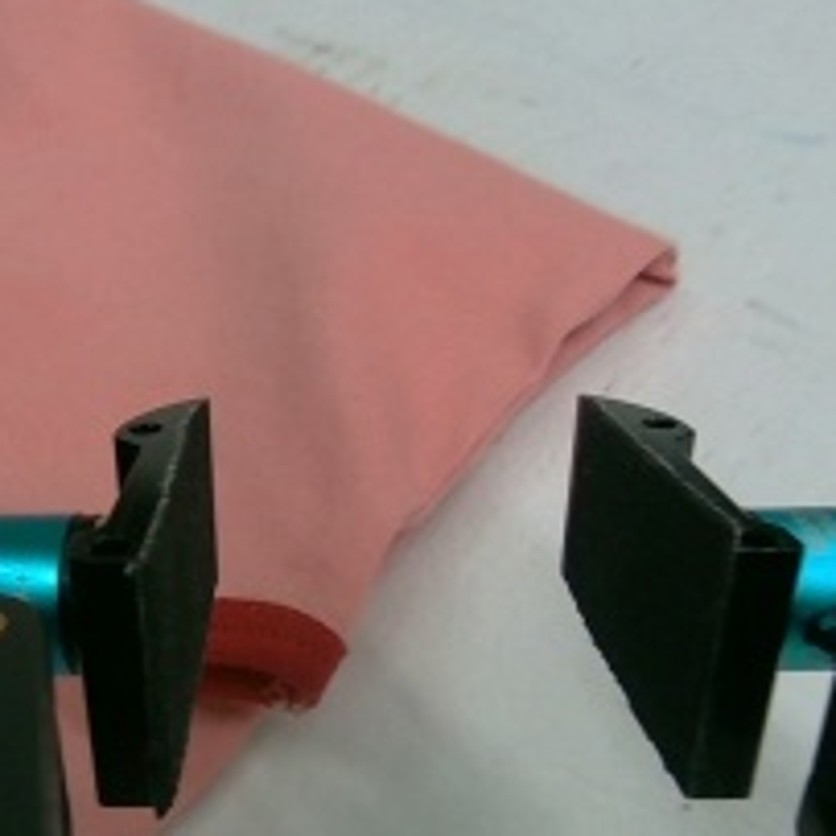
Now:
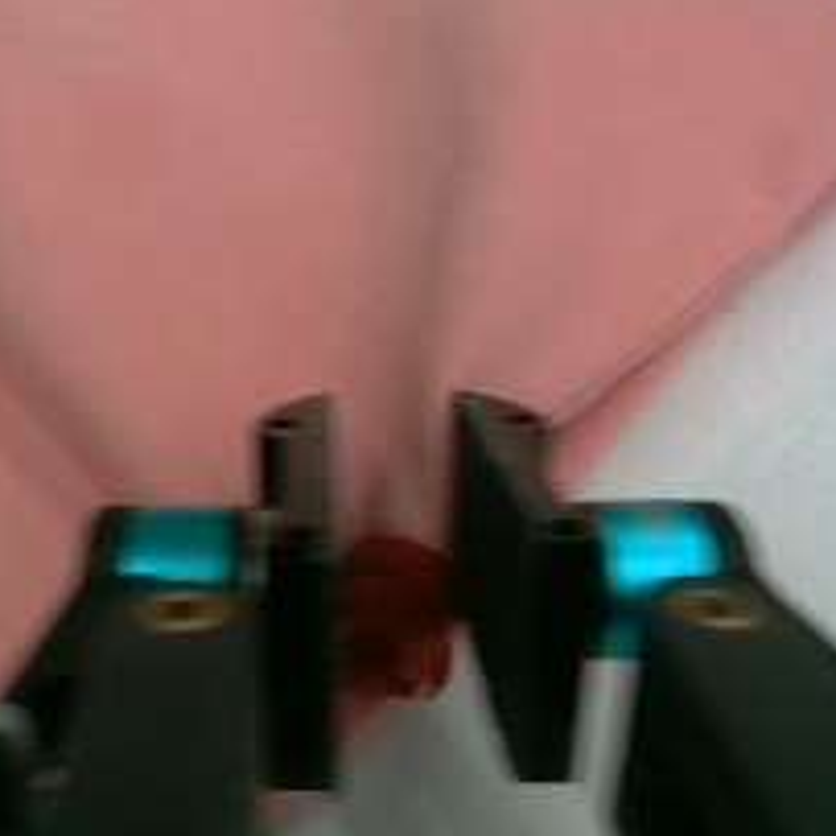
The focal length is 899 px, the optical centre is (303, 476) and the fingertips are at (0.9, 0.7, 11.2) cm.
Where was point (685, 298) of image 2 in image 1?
[464, 434]
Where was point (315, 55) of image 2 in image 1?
[182, 252]
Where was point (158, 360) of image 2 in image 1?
[55, 497]
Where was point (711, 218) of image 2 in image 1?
[485, 371]
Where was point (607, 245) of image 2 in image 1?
[406, 395]
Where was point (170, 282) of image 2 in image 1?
[65, 434]
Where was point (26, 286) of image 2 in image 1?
out of view
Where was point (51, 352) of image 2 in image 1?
out of view
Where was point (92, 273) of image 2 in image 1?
[1, 430]
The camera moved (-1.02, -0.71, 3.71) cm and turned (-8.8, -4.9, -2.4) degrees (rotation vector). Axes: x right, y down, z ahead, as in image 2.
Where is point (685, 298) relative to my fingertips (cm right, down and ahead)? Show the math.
In image 1: (464, 434)
Lens distortion: small
Corrected for the turn = (464, 434) rotated by (8.8, 4.9, 2.4) degrees = (553, 300)
Shift in x = 553 - 685 = -132 px
Pixels from centre = 553 - 303 = 250 px
Depth = (focal length * move right - pixels from centre * move ahead) / shift = (899 * (-1.02) - 250 * 3.71) / (-132) = (-916.98 - 927.5) / (-132) = -1844.48 / (-132) = 14.0 cm
Right of the camera = (x - centre x) * depth / focal length = (685 - 303) * 14.0 / 899 = 5.9 cm
Down from the camera = (y - centre y) * depth / focal length = (298 - 476) * 14.0 / 899 = -2.8 cm
From the fingertips = (right, down, depth) - fingertips = (5.9, -2.8, 14.0) - (0.9, 0.7, 11.2) = (5.0, -3.5, 2.8) cm
Between the fingers? no
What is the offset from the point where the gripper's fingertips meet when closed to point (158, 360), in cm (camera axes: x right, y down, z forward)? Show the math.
In image 1: (55, 497)
Lens distortion: small
Corrected for the turn = (55, 497) rotated by (8.8, 4.9, 2.4) degrees = (137, 350)
Shift in x = 137 - 158 = -21 px
Pixels from centre = 137 - 303 = -166 px
Depth = (focal length * move right - pixels from centre * move ahead) / shift = (899 * (-1.02) - (-166) * 3.71) / (-21) = (-916.98 - (-615.86)) / (-21) = -301.12 / (-21) = 14.3 cm
Right of the camera = (x - centre x) * depth / focal length = (158 - 303) * 14.3 / 899 = -2.3 cm
Down from the camera = (y - centre y) * depth / focal length = (360 - 476) * 14.3 / 899 = -1.8 cm
From the fingertips = (right, down, depth) - fingertips = (-2.3, -1.8, 14.3) - (0.9, 0.7, 11.2) = (-3.2, -2.5, 3.1) cm
Between the fingers? no
